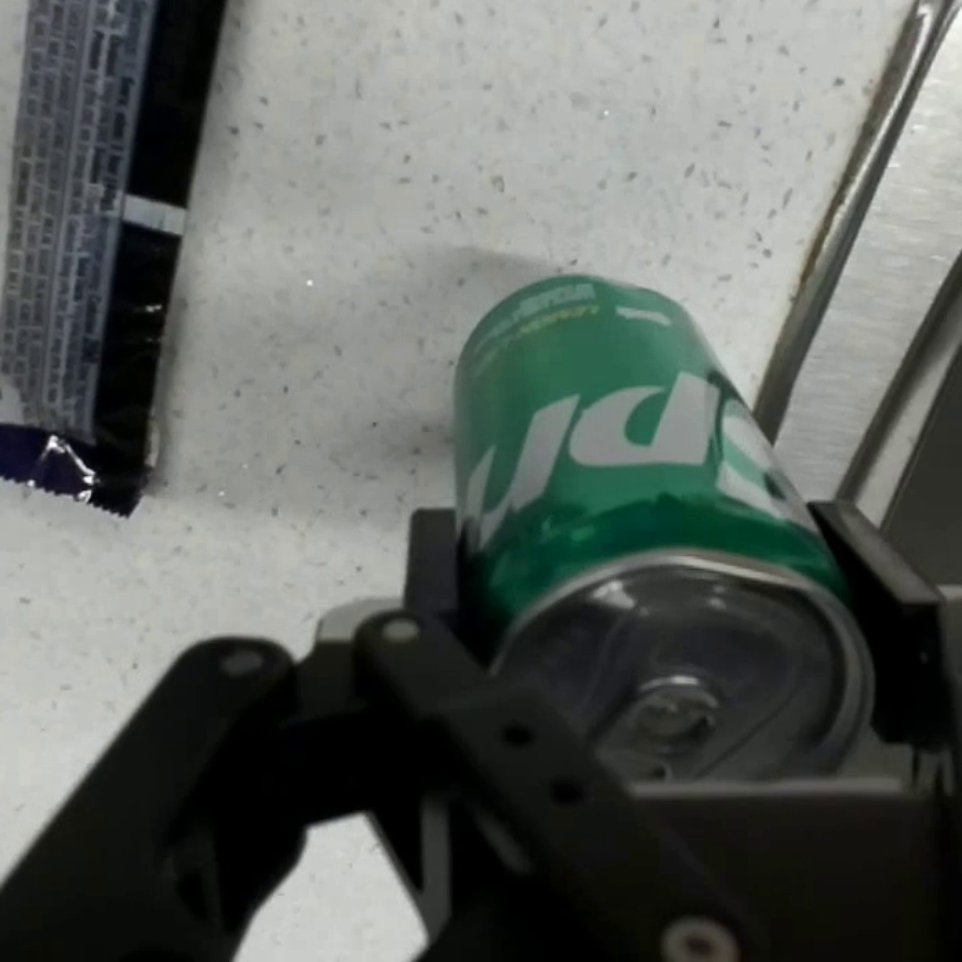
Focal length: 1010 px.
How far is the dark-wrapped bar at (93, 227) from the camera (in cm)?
20.8
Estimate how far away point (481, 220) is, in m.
0.235
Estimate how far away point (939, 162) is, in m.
0.227
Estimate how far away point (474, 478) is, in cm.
16.0
